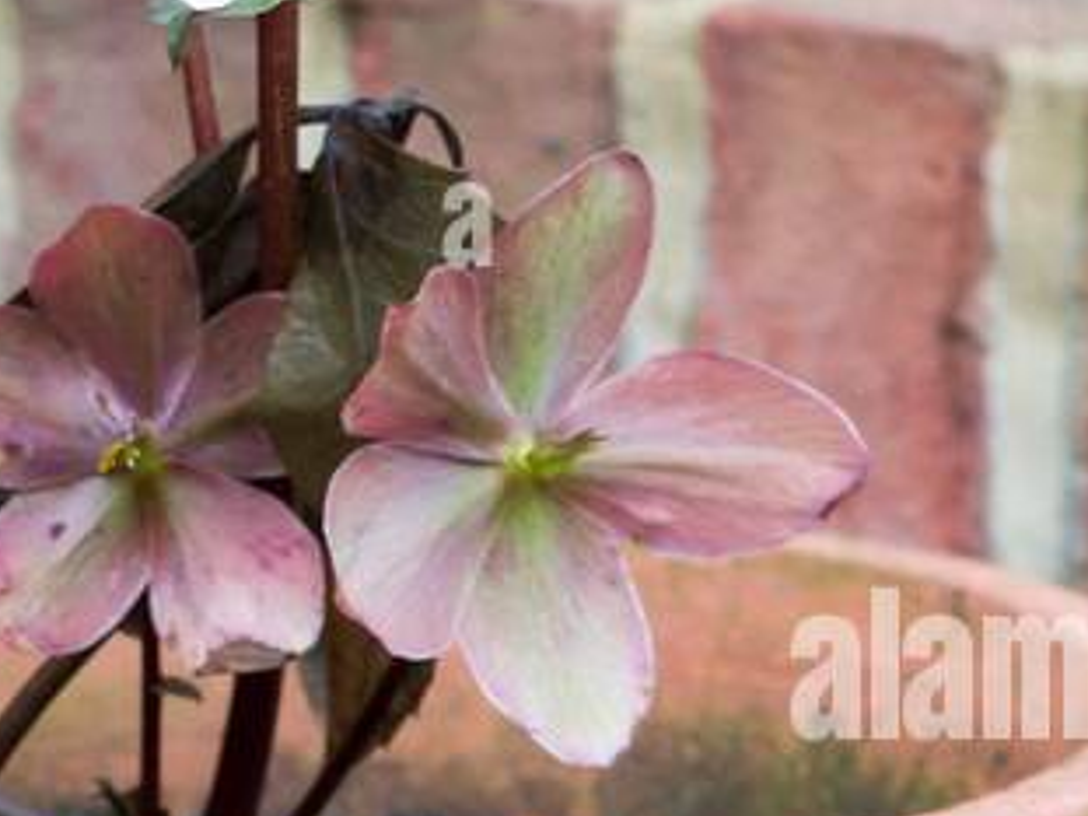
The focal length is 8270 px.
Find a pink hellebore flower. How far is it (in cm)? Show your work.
Location: (561, 464)
Edge pixels: (481, 684), (648, 176)
Size in the image = sqrt((648 - 481)^2 + (684 - 176)^2) = 535 px
Physical size ≈ 7.8 cm
Depth = focal length * physical size / size in the image = 8270 * 7.8 / 535 = 120.6 cm
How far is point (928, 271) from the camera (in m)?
1.543
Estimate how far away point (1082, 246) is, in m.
1.518
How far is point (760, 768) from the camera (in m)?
1.386
